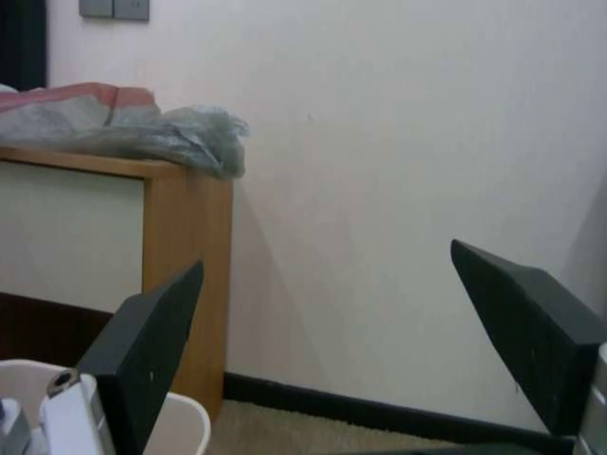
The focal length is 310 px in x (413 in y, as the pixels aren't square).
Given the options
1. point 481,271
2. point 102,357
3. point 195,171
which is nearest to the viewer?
point 102,357

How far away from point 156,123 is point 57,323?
49.2 cm

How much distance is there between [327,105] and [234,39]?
0.24 meters

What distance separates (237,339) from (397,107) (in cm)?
56.5

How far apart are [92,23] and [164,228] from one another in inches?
22.15

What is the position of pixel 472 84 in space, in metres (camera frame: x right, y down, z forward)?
(0.358, -0.231, 0.649)

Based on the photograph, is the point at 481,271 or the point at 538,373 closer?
the point at 538,373

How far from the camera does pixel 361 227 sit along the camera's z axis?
71.1cm

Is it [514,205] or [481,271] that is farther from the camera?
[514,205]

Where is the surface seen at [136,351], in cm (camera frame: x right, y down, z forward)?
(-4.4, 2.4, 8.0)

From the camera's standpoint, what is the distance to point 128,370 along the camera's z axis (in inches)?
3.00

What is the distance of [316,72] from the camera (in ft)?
2.26

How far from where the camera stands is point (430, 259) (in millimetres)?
698

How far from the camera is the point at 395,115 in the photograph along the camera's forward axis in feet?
2.22

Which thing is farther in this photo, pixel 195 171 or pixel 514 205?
pixel 514 205

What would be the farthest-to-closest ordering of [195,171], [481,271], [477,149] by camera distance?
[477,149]
[195,171]
[481,271]

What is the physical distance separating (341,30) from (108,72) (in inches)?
22.39

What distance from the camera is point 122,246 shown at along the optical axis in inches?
16.79

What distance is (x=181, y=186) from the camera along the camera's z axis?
491 mm

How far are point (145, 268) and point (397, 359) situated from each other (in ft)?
1.87

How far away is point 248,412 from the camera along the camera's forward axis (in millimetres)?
763

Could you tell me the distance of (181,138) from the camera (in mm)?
490

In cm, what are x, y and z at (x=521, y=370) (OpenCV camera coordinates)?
(6.3, 3.0, 8.8)
